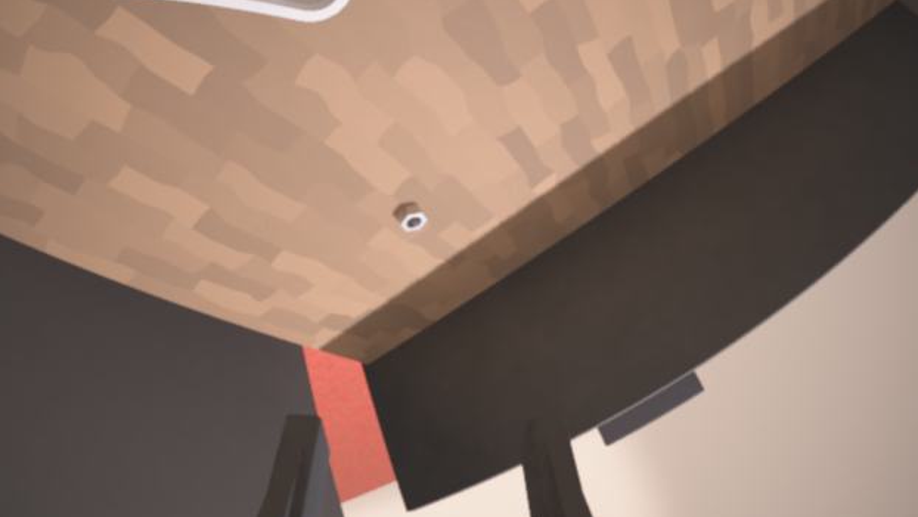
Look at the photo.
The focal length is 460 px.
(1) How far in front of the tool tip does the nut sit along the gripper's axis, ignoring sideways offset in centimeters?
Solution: 37.9
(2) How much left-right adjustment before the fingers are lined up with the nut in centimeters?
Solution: 1.4 to the left
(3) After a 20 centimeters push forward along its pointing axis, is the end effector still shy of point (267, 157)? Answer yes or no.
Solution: Yes
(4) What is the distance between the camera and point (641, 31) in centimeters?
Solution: 37.4
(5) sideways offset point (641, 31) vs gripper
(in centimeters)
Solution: 21.3 to the right
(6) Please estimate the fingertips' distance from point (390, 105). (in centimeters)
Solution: 32.7
